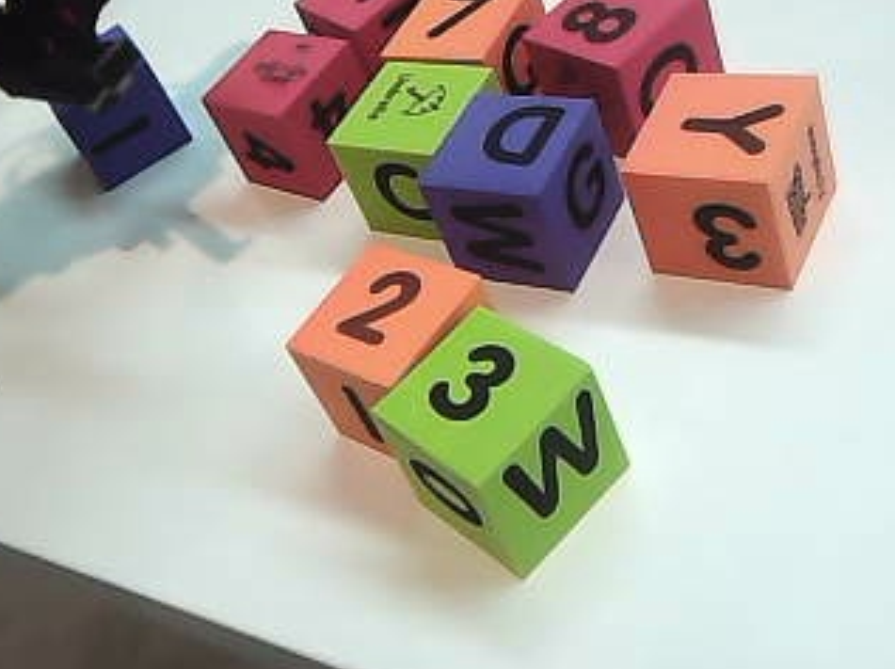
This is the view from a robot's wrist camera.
After the wrist spins the camera 180 degrees about its viewing axis, where does the orange cube at (729, 165) appear, right or left? Answer: Left
To swap the places of the green block at (503, 438) and the orange cube at (729, 165), which way in the image must the orange cube at (729, 165) move, right or left? Answer: Left
